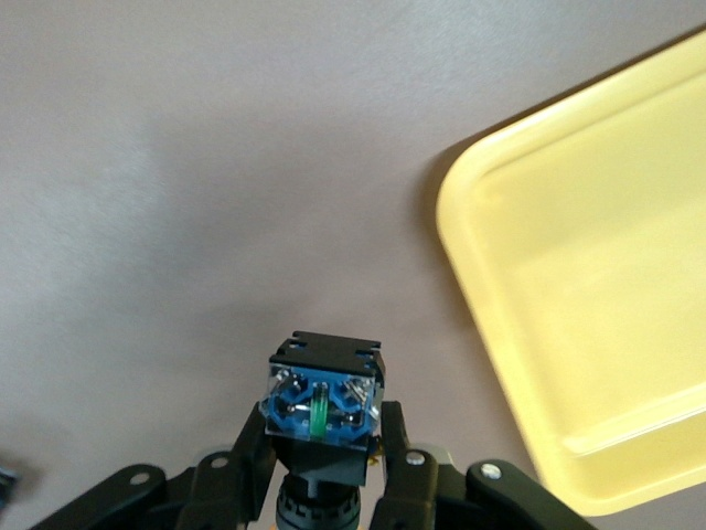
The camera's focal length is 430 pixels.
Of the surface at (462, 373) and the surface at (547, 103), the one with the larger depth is the surface at (462, 373).
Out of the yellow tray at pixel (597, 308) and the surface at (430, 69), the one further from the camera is the yellow tray at pixel (597, 308).
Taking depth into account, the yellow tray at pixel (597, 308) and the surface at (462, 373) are 9.1 centimeters apart.
